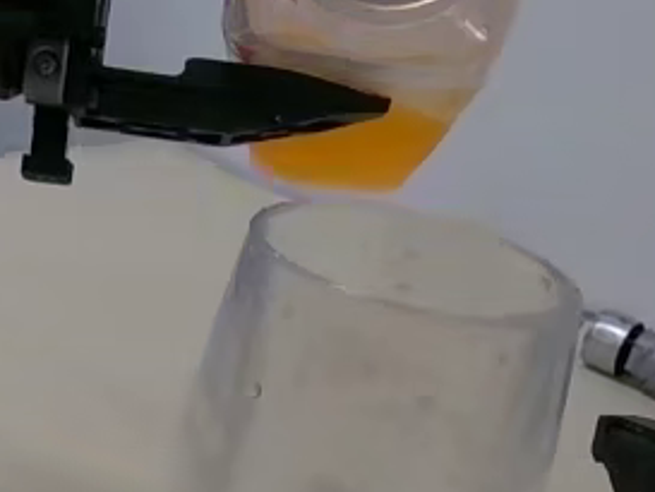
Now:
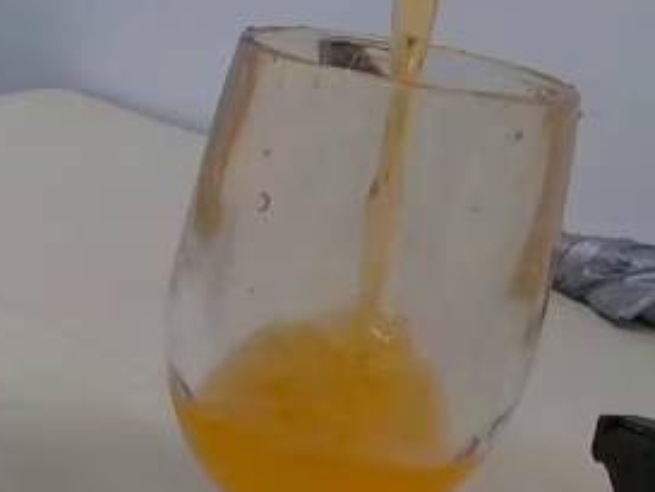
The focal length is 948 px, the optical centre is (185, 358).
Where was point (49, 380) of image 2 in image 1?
[103, 463]
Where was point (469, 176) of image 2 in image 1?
[454, 389]
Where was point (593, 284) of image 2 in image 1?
out of view
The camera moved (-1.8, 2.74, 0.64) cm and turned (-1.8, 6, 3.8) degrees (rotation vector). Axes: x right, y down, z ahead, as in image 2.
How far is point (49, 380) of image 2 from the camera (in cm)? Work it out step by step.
Same point in image 1: (103, 463)
Lens distortion: small
With the camera's turn undone = (103, 463) rotated by (1.8, -6, -3.8) degrees = (8, 443)
Shift in y = 443 - 380 = 63 px
Pixels from centre = 443 - 358 = 85 px
Depth = (focal length × move down - pixels from centre × move ahead) / shift = (948 × 2.74 - 85 × 0.64) / 63 = (2597.52 - 54.4) / 63 = 2543.12 / 63 = 40.4 cm
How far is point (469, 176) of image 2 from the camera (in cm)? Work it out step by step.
Same point in image 1: (454, 389)
Lens distortion: small
With the camera's turn undone = (454, 389) rotated by (1.8, -6, -3.8) degrees = (350, 345)
Shift in y = 345 - 176 = 169 px
Pixels from centre = 345 - 358 = -13 px
Depth = (focal length × move down - pixels from centre × move ahead) / shift = (948 × 2.74 - (-13) × 0.64) / 169 = (2597.52 - (-8.32)) / 169 = 2605.84 / 169 = 15.4 cm
